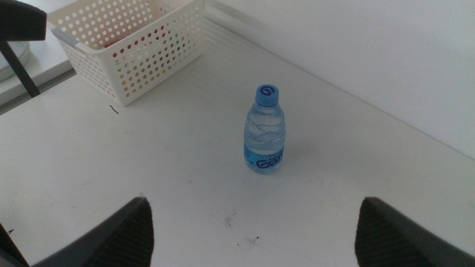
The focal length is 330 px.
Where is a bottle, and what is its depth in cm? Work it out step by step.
Position in the image: (264, 127)
Edge pixels: (244, 129), (284, 129)
Apparent span = 284 − 244 = 40 px
Real span ≈ 5.9 cm
Depth = focal length × real span ÷ apparent span = 330 × 5.9 ÷ 40 = 48.7 cm
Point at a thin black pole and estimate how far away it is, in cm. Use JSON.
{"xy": [10, 58], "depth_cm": 61.6}
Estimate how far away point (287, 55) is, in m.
0.75
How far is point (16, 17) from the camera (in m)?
0.22
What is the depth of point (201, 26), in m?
0.71
